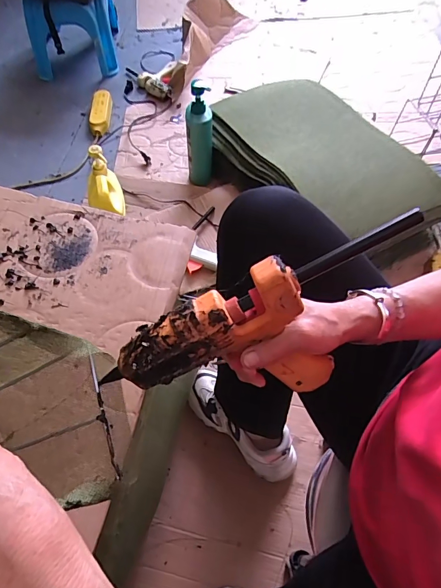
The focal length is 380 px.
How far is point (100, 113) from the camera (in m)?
1.226
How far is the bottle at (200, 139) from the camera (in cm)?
99.6
